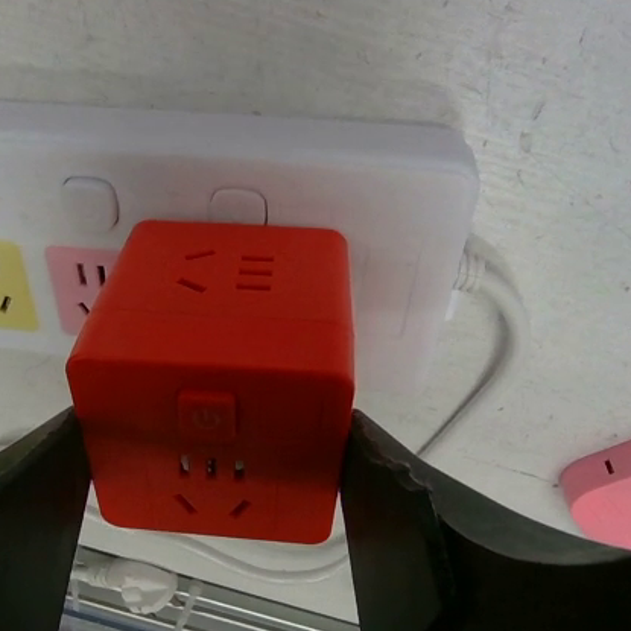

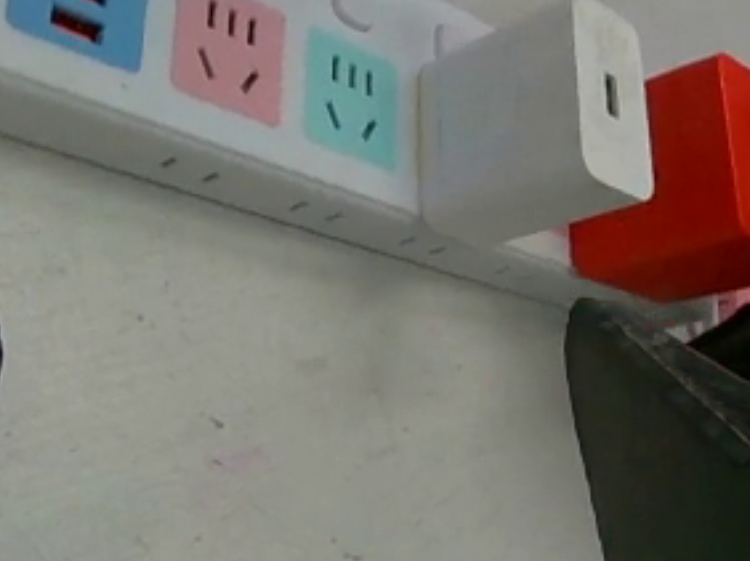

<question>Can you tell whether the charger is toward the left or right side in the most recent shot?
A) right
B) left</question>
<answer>A</answer>
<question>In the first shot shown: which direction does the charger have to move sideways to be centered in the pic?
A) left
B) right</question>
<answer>B</answer>
